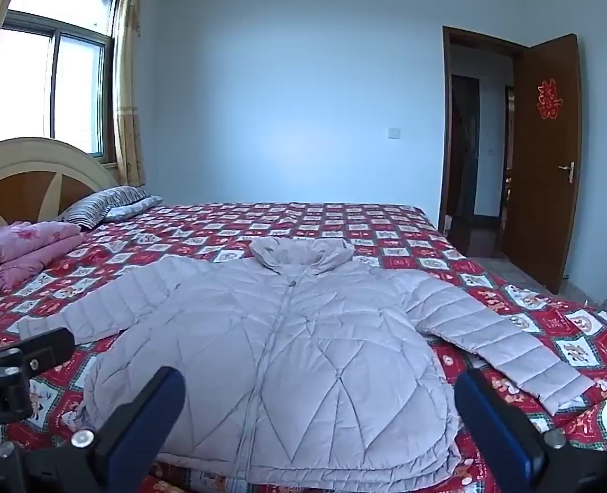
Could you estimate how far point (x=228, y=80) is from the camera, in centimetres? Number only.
244.7
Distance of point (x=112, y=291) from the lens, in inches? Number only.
24.3
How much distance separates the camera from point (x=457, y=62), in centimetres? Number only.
348.7
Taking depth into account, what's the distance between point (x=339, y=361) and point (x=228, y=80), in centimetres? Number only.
267.6
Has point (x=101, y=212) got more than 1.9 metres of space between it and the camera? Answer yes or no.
No
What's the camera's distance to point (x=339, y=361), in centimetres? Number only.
38.8
